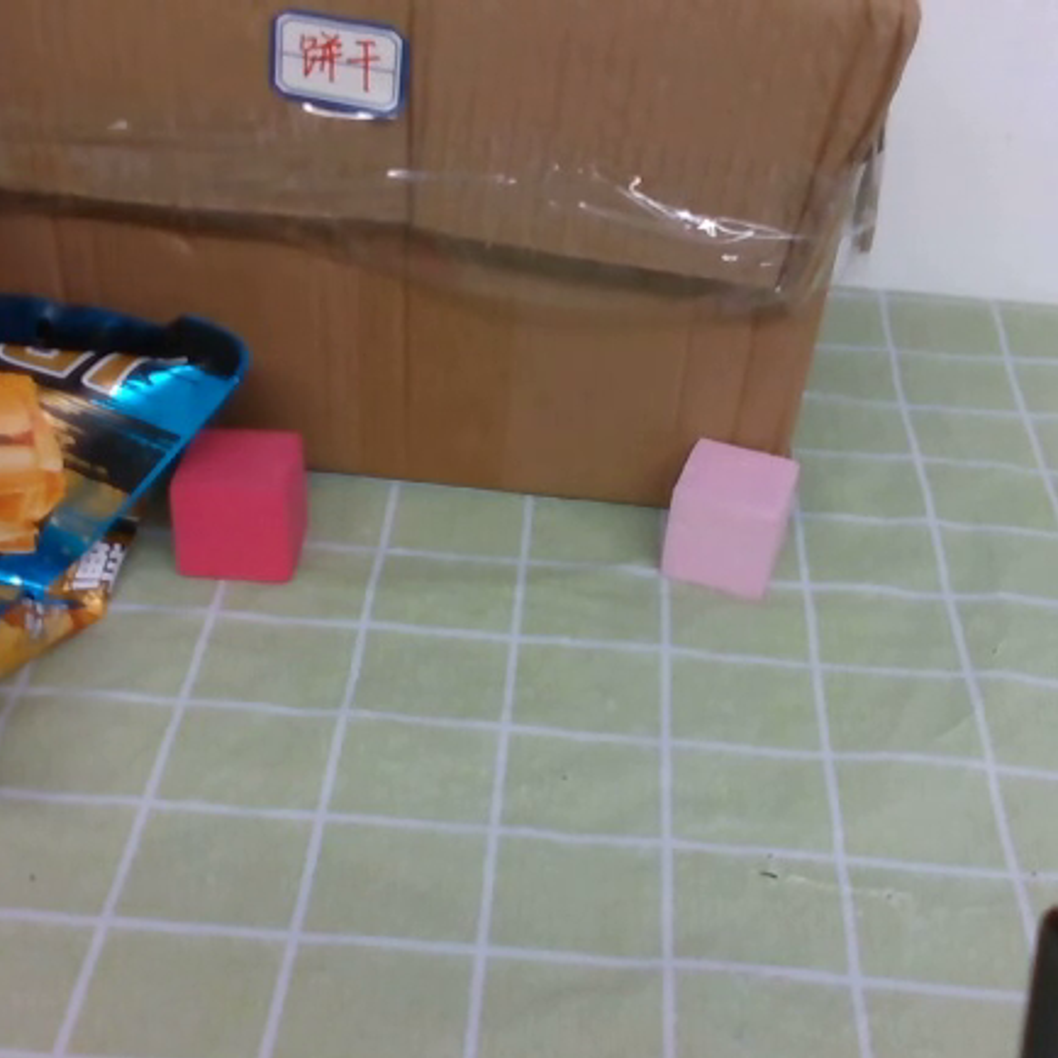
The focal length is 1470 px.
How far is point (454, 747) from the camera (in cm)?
45.8
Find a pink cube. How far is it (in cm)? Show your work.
Pixel: (727, 515)
Endpoints: (709, 589), (744, 449)
Size in the image = sqrt((744 - 709)^2 + (589 - 449)^2) = 144 px
Real size: about 5.2 cm
Distance = focal length * real size / size in the image = 1470 * 5.2 / 144 = 53.1 cm
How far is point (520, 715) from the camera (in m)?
0.472
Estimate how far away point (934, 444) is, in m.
0.609
